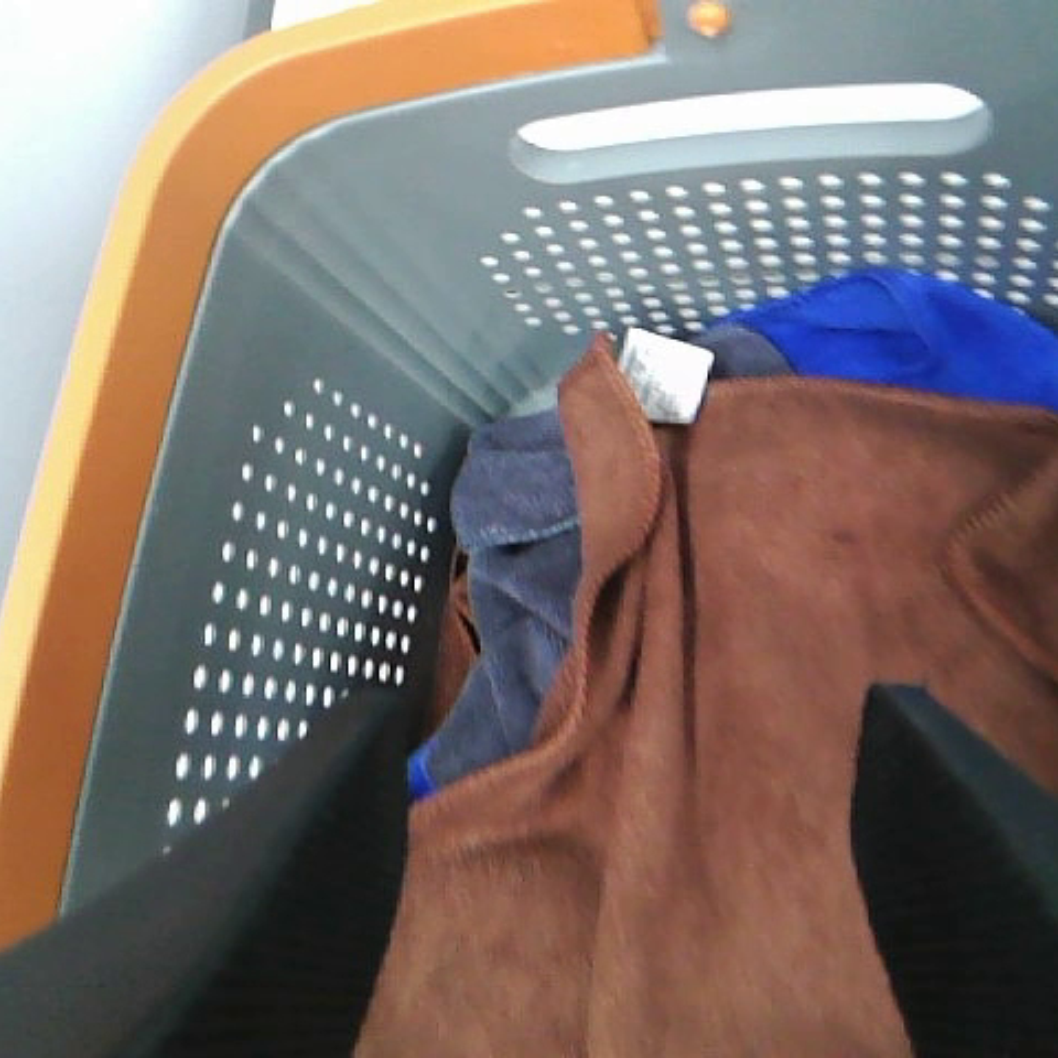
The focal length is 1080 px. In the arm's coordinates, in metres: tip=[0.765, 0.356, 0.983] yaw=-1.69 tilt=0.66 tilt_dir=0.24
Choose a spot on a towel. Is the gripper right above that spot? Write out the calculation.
Towel: at (810, 728)
Going straight down, the gripper lands at: (774, 761)
Gap right in the picture: about 0.008 m
Gap up in the picture: about 0.008 m
Picture right, in the arm's axes = (cos(yaw), sin(yaw)) = (cos(-1.69), sin(-1.69)) = (-0.119, -0.993)
Picture up, in the arm's axes = (-sin(yaw), cos(yaw)) = (0.993, -0.119)
Move = gap right * picture right + gap up * picture up = 0.008 * (-0.119, -0.993) + 0.008 * (0.993, -0.119) = (0.007, -0.009) m
Target = tip + move = (0.765, 0.356) + (0.007, -0.009) = (0.772, 0.347) m
Distance to move = sqrt(0.007^2 + (-0.009)^2) = 0.011 m
Lined up (within 0.02 m)? 0.011 < 0.02, so yes
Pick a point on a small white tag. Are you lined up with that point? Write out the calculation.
Small white tag: at (666, 375)
Going straight down, the gripper lands at: (774, 761)
Gap right in the picture: about -0.033 m
Gap up in the picture: about 0.111 m
Picture right, in the arm's axes = (cos(yaw), sin(yaw)) = (cos(-1.69), sin(-1.69)) = (-0.119, -0.993)
Picture up, in the arm's axes = (-sin(yaw), cos(yaw)) = (0.993, -0.119)
Move = gap right * picture right + gap up * picture up = -0.033 * (-0.119, -0.993) + 0.111 * (0.993, -0.119) = (0.114, 0.020) m
Target = tip + move = (0.765, 0.356) + (0.114, 0.020) = (0.879, 0.376) m
Distance to move = sqrt(0.114^2 + 0.020^2) = 0.116 m
Lined up (within 0.02 m)? 0.116 >= 0.02, so no
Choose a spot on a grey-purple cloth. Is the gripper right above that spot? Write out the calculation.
Grey-purple cloth: at (523, 549)
Going straight down, the gripper lands at: (774, 761)
Gap right in the picture: about -0.078 m
Gap up in the picture: about 0.060 m
Picture right, in the arm's axes = (cos(yaw), sin(yaw)) = (cos(-1.69), sin(-1.69)) = (-0.119, -0.993)
Picture up, in the arm's axes = (-sin(yaw), cos(yaw)) = (0.993, -0.119)
Move = gap right * picture right + gap up * picture up = -0.078 * (-0.119, -0.993) + 0.060 * (0.993, -0.119) = (0.069, 0.070) m
Target = tip + move = (0.765, 0.356) + (0.069, 0.070) = (0.834, 0.426) m
Distance to move = sqrt(0.069^2 + 0.070^2) = 0.098 m
Lined up (within 0.02 m)? 0.098 >= 0.02, so no
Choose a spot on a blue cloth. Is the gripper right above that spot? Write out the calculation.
Blue cloth: at (940, 331)
Going straight down, the gripper lands at: (774, 761)
Gap right in the picture: about 0.047 m
Gap up in the picture: about 0.123 m
Picture right, in the arm's axes = (cos(yaw), sin(yaw)) = (cos(-1.69), sin(-1.69)) = (-0.119, -0.993)
Picture up, in the arm's axes = (-sin(yaw), cos(yaw)) = (0.993, -0.119)
Move = gap right * picture right + gap up * picture up = 0.047 * (-0.119, -0.993) + 0.123 * (0.993, -0.119) = (0.117, -0.061) m
Target = tip + move = (0.765, 0.356) + (0.117, -0.061) = (0.882, 0.295) m
Distance to move = sqrt(0.117^2 + (-0.061)^2) = 0.132 m
Lined up (within 0.02 m)? 0.132 >= 0.02, so no
